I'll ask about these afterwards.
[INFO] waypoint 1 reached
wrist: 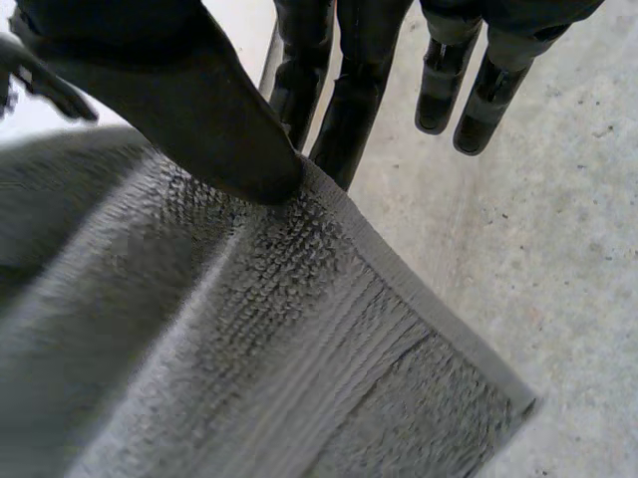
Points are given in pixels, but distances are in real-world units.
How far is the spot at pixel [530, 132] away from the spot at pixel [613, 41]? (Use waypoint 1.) About 16.2 cm.
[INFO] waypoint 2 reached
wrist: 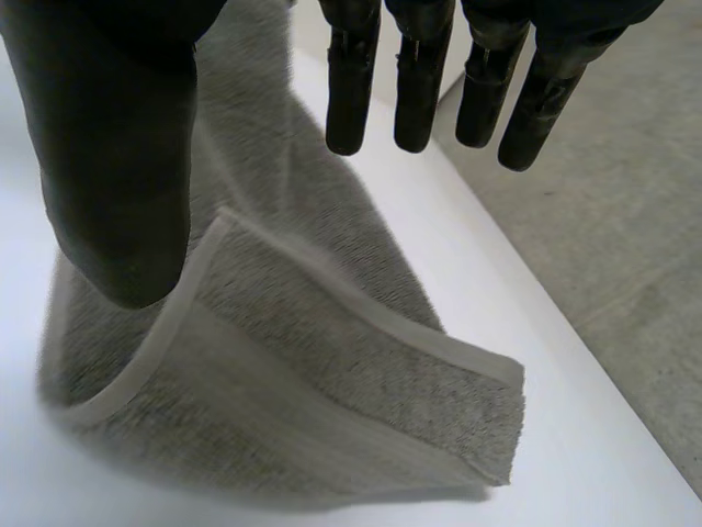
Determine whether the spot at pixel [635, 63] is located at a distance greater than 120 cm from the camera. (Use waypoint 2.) no
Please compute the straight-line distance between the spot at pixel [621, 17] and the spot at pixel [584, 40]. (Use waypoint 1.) Just about 4.8 cm.
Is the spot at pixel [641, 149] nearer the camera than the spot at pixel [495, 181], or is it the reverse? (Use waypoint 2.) It looks like the spot at pixel [641, 149] is nearer.
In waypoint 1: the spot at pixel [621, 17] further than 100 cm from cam no
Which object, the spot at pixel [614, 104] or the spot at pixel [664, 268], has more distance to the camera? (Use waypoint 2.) The spot at pixel [614, 104], it's more distant.
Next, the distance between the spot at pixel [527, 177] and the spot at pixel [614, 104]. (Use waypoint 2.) Looks like 17.0 cm.
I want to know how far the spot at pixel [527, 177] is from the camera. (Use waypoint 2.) It's 77.1 cm away.
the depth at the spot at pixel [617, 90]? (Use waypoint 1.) About 55.8 cm.
